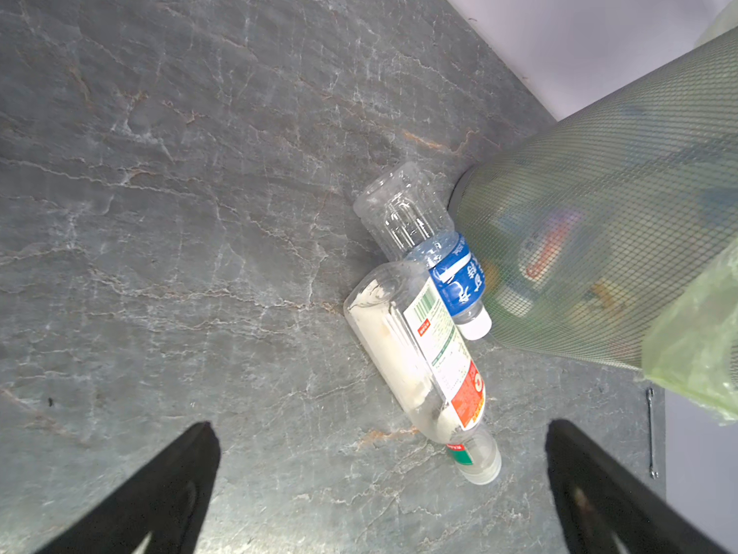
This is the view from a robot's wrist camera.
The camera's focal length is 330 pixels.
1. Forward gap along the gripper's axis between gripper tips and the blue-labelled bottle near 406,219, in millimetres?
178
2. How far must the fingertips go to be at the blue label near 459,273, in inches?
7.6
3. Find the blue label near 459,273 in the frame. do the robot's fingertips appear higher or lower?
lower
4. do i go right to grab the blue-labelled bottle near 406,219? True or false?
true
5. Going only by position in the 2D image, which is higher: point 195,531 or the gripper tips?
the gripper tips
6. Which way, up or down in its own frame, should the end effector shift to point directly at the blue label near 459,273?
down
